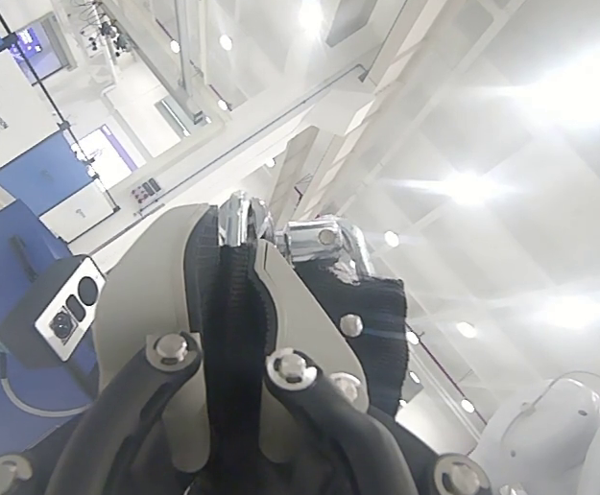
**Question:** the cylinder at pixel x=318, y=242 vs point x=579, y=324, which is further away
**Answer:** point x=579, y=324

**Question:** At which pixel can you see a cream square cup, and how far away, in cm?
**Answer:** The camera can't see the cream square cup from here.

**Question:** Depth of point x=598, y=291 from the viewer?
**Answer:** 437 centimetres

